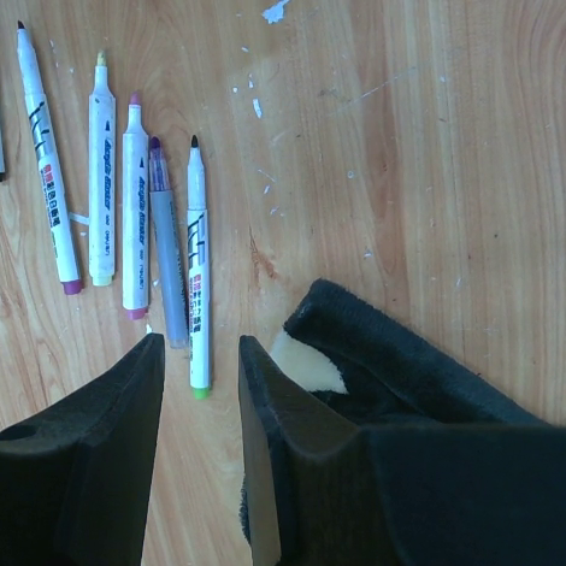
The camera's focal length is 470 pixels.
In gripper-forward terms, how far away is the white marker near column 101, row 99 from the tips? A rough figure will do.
around 13 cm
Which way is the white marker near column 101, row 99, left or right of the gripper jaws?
left
